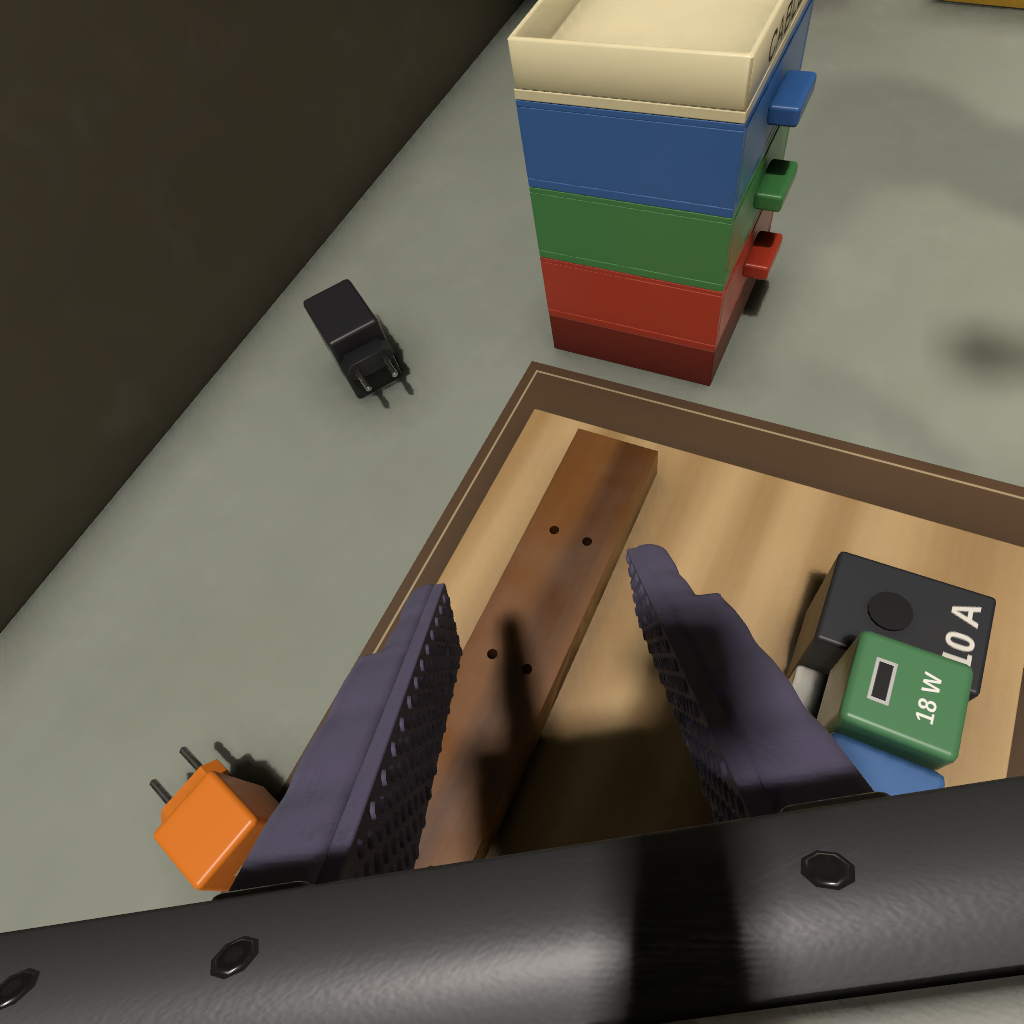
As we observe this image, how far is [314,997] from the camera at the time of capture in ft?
0.201

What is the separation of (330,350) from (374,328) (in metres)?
0.032

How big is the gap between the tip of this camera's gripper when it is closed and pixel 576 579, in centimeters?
14.0

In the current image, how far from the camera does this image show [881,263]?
46.1cm

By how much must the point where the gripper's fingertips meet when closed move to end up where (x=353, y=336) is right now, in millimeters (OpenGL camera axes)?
(-111, 140, -226)

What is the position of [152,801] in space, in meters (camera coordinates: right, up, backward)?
(-0.190, -0.153, -0.358)

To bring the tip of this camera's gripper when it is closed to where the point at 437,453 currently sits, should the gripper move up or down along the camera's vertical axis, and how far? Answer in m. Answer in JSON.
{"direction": "up", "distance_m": 0.066}

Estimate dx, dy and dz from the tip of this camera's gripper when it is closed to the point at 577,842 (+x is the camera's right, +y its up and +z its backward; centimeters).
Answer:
(2.0, -12.1, -9.8)

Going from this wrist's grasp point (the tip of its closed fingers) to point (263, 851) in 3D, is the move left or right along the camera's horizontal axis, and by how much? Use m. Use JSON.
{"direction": "left", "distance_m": 0.046}

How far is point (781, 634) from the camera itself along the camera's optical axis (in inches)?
13.21

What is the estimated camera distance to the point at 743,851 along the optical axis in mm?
68

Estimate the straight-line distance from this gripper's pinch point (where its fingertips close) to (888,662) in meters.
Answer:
0.123

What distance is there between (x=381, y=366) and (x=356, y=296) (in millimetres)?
49

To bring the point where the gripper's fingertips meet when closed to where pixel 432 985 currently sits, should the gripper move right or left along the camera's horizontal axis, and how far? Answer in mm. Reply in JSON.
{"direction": "left", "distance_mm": 16}

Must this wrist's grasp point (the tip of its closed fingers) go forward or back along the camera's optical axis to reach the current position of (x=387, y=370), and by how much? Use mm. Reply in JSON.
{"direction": "forward", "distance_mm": 261}

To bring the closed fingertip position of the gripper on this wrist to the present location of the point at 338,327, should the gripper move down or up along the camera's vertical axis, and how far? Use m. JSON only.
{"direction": "up", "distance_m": 0.146}

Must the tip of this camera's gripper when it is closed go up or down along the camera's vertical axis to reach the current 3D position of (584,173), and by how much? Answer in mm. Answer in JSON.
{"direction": "up", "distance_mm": 199}

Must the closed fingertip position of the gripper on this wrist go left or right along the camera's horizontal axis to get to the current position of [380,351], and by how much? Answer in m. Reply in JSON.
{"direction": "left", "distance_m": 0.094}

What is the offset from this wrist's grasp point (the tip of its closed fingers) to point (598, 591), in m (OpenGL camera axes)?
(0.035, -0.014, -0.142)

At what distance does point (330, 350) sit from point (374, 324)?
0.033 m
